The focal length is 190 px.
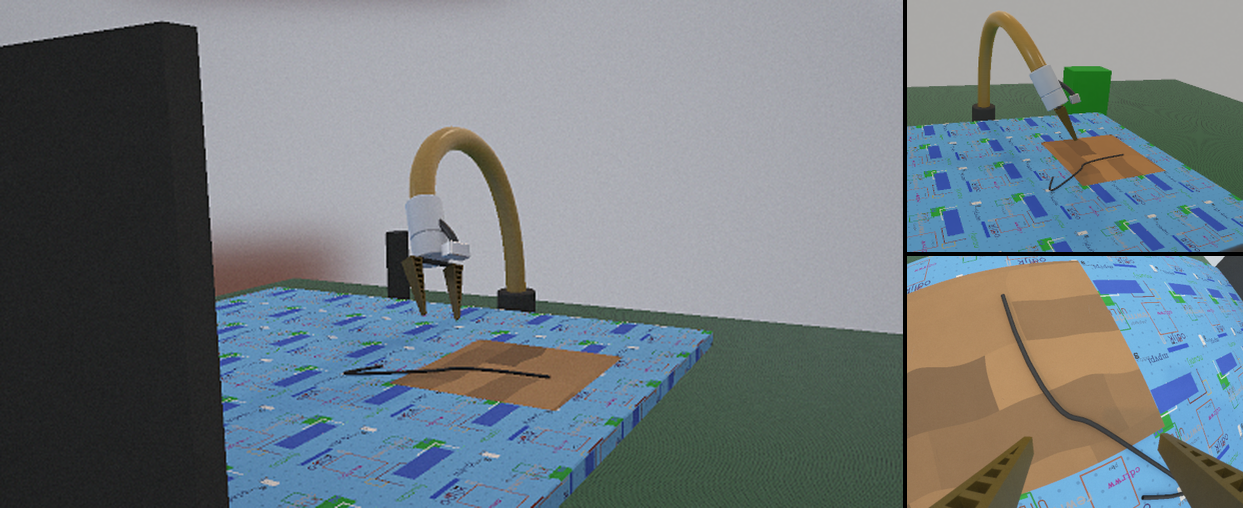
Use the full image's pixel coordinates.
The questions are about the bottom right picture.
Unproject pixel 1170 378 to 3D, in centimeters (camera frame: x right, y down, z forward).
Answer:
(12.4, -0.3, 22.4)

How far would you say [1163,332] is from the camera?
0.25 meters

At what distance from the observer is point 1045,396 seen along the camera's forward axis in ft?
0.57

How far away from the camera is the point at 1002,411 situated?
6.40 inches

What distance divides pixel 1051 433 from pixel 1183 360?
0.684 feet

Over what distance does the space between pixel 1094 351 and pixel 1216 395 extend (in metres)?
0.21

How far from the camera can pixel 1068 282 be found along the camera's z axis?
0.24 metres

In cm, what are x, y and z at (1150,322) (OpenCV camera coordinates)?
(10.9, -8.6, 25.0)

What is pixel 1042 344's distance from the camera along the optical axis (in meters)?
0.20

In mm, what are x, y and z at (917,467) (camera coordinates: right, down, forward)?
(-148, 81, 121)

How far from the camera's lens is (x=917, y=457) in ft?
0.41

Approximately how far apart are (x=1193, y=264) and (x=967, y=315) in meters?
0.60

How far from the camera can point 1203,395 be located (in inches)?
9.15

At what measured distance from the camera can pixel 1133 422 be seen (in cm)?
19.1

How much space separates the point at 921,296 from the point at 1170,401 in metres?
0.35

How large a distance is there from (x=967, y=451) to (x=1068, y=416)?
9.8cm

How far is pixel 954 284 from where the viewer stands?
194mm
